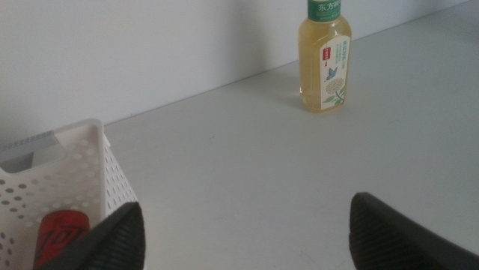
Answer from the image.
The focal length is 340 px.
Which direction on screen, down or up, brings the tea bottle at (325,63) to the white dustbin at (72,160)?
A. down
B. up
A
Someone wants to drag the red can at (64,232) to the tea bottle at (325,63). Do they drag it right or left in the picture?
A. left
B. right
B
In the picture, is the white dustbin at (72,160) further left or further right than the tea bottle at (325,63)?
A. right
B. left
B
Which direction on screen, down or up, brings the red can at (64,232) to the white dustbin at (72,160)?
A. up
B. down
A
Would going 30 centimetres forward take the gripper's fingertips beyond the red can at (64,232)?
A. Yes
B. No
A
